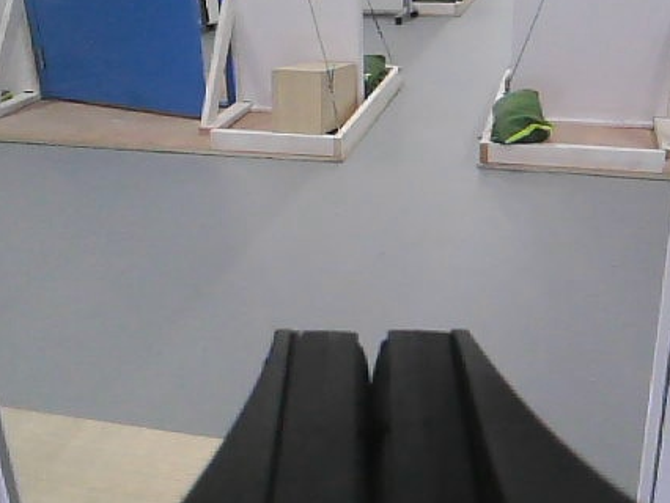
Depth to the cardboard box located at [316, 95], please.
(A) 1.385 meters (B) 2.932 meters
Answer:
(B) 2.932 meters
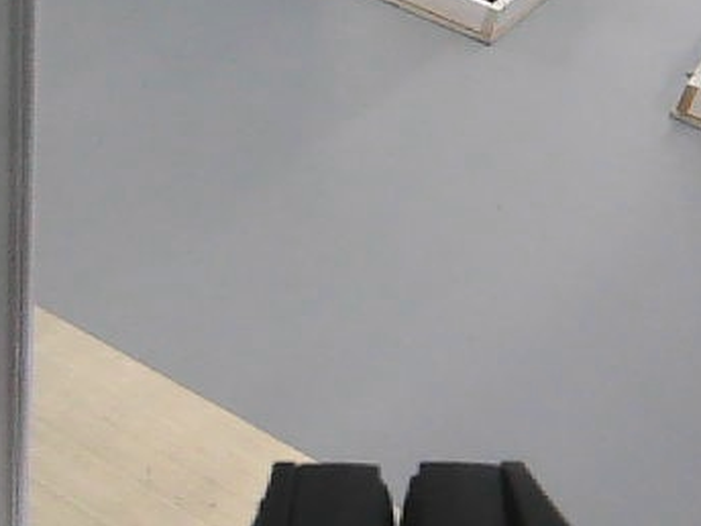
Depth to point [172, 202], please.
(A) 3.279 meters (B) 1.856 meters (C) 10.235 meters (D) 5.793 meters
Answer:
(B) 1.856 meters
